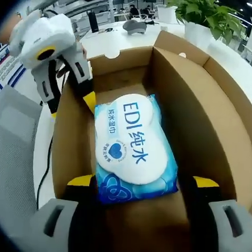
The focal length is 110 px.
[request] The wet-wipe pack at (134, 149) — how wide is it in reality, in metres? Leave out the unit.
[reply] 0.080
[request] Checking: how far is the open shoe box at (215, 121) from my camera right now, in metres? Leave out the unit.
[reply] 0.090
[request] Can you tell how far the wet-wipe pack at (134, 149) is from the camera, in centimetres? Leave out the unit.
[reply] 10.7
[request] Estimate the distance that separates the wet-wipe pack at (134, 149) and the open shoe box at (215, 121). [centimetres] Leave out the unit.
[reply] 8.6
